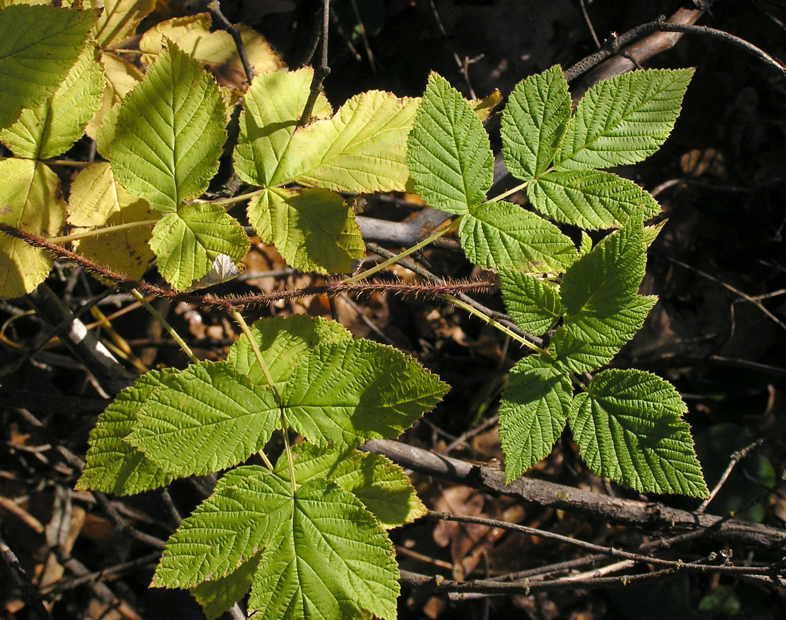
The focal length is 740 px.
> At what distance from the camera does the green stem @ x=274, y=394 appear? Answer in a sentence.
Its depth is about 11.5 inches.
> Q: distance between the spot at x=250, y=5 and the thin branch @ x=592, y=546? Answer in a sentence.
The distance is about 14.1 inches.
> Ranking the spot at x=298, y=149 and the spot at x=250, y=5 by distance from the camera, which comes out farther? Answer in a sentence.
The spot at x=250, y=5 is further.
